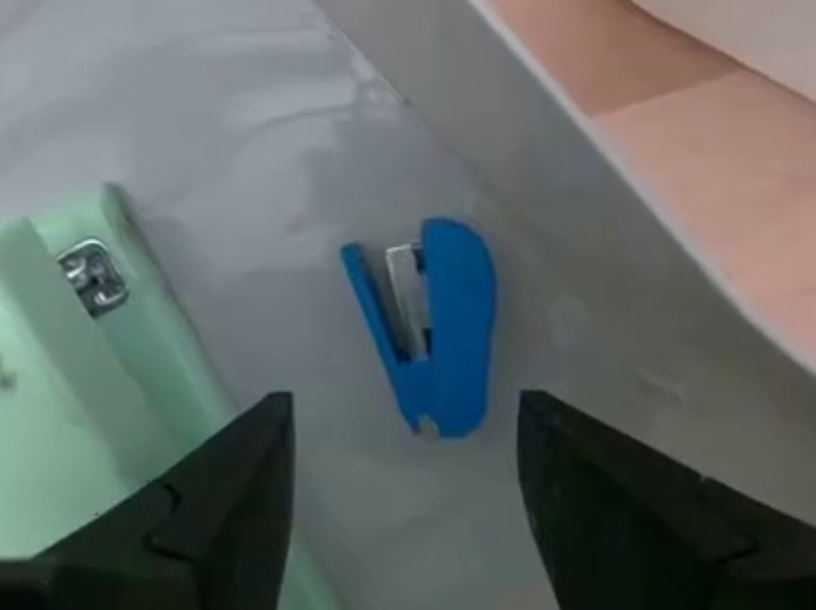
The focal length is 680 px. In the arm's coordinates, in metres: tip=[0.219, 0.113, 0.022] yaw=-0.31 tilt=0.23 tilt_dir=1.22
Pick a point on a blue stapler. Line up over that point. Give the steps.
Blue stapler: pixel (443, 279)
Spot straight below the gripper: (388, 374)
Error right in the image ≈ 0.011 m
Error up in the image ≈ 0.019 m
Image right, in the arm's axes = (cos(yaw), sin(yaw)) = (cos(-0.31), sin(-0.31)) = (0.952, -0.305)
Image up, in the arm's axes = (-sin(yaw), cos(yaw)) = (0.305, 0.952)
Move = error right · image right + error up · image up = 0.011 · (0.952, -0.305) + 0.019 · (0.305, 0.952) = (0.016, 0.015) m
Target = tip + move = (0.219, 0.113) + (0.016, 0.015) = (0.235, 0.128) m
Length of the move = √(0.016² + 0.015²) = 0.022 m
Lined up already (within 0.02 m)? 0.022 ≥ 0.02, so no
